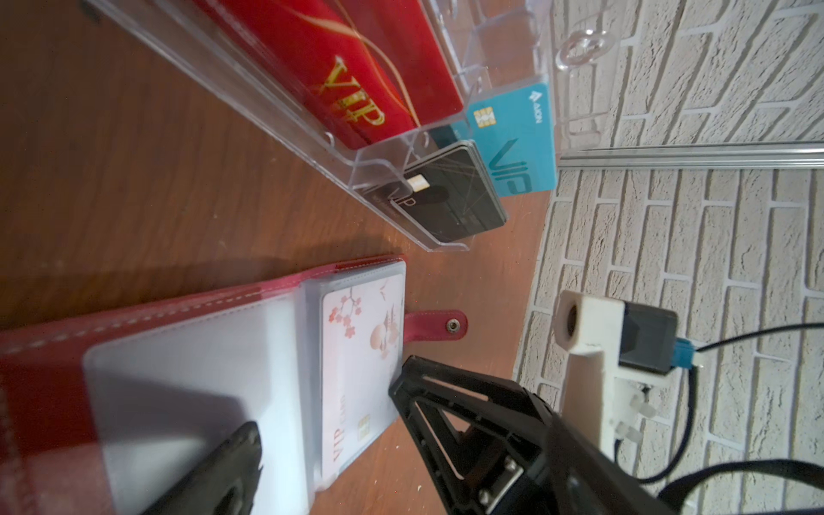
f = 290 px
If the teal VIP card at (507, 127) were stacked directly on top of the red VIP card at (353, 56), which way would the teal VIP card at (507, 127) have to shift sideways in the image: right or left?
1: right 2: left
2

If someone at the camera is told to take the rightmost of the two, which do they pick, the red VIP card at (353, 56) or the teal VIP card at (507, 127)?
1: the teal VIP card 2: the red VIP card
1

